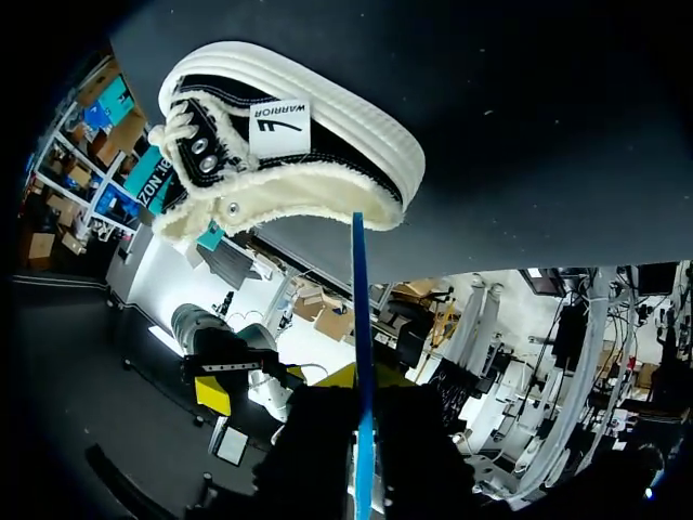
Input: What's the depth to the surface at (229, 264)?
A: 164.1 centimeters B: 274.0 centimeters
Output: B: 274.0 centimeters
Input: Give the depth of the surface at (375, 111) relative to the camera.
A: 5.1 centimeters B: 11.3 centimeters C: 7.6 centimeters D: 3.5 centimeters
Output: B: 11.3 centimeters
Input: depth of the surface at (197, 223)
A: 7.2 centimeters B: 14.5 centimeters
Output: B: 14.5 centimeters
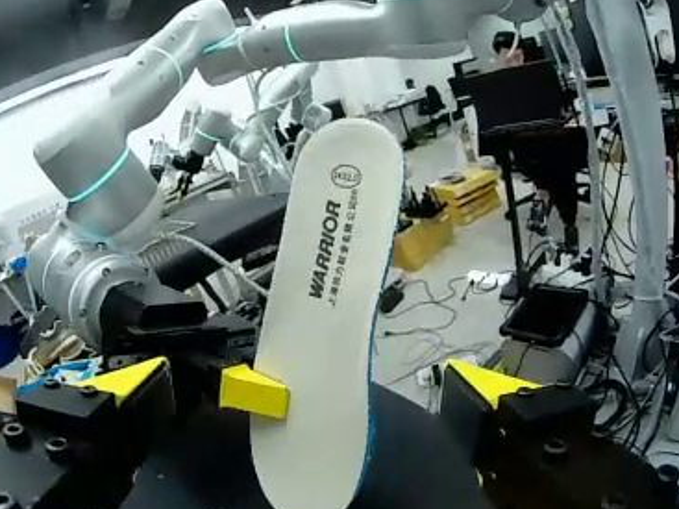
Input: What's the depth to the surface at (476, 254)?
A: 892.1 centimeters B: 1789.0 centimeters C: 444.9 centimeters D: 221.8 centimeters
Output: D: 221.8 centimeters
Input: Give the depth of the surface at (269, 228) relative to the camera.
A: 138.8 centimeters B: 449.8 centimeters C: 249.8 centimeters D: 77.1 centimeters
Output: A: 138.8 centimeters
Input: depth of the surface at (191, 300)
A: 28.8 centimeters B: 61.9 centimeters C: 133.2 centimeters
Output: A: 28.8 centimeters
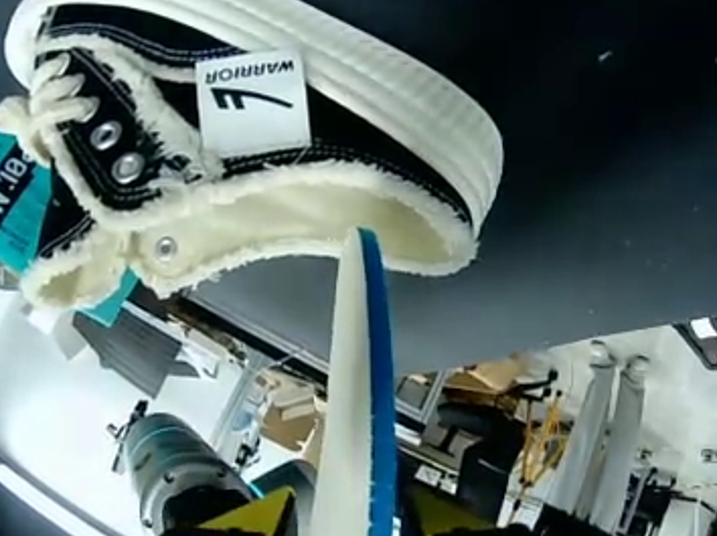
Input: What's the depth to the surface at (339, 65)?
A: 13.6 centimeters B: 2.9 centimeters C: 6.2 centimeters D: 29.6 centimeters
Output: A: 13.6 centimeters
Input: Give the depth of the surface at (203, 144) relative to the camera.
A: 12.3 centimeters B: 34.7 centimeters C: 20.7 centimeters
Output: A: 12.3 centimeters
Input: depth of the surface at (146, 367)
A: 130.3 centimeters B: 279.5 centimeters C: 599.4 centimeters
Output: B: 279.5 centimeters
